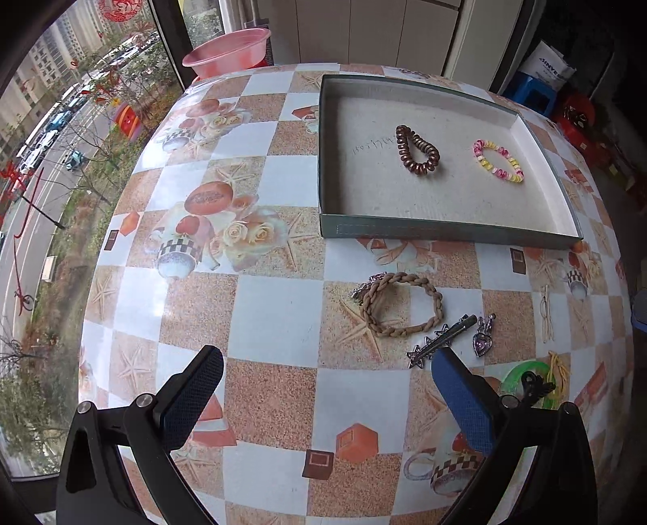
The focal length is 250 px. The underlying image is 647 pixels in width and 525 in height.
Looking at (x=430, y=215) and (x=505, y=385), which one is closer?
(x=505, y=385)

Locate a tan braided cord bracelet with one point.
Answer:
(398, 303)

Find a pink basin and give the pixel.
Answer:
(227, 50)

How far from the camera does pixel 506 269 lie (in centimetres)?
18.8

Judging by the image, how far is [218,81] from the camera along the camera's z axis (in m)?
0.282

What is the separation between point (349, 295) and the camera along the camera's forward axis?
18.1 centimetres

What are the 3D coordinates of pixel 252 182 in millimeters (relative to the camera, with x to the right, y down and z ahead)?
(-70, -89, 218)

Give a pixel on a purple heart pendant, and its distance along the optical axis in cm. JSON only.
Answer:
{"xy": [482, 337], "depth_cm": 16.5}

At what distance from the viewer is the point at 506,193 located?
21.1cm

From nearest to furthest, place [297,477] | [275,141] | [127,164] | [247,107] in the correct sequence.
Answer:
1. [297,477]
2. [275,141]
3. [247,107]
4. [127,164]

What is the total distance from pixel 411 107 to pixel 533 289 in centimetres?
25.8

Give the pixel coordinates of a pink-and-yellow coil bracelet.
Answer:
[498,161]

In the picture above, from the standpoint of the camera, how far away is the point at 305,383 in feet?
0.532

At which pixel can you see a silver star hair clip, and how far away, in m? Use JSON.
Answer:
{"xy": [440, 341], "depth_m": 0.163}

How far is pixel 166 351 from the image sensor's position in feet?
0.549

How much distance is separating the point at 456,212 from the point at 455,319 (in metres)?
0.098

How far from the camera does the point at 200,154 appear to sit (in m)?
0.234

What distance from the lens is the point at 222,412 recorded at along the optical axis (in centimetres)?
15.4

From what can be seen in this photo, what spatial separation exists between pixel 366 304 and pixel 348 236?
0.059 metres

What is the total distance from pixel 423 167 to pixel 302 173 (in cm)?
11.3

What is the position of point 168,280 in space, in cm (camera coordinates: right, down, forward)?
(-13.7, 0.4, 18.7)

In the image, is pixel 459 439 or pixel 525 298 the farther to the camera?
pixel 525 298

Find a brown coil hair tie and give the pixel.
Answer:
(417,149)
